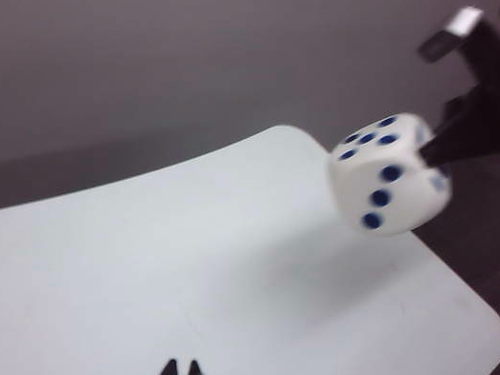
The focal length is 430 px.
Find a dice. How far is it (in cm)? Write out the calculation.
Pixel: (388, 192)
Edge pixels: (335, 199), (424, 163)
Span in pixels = sqrt((424 - 335)^2 + (199 - 163)^2) = 96 px
Actual span: about 8.0 cm
Distance = focal length * actual span / span in pixels = 430 * 8.0 / 96 = 35.8 cm
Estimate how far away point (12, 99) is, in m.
0.78
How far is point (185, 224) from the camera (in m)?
0.55
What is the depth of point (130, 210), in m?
0.54
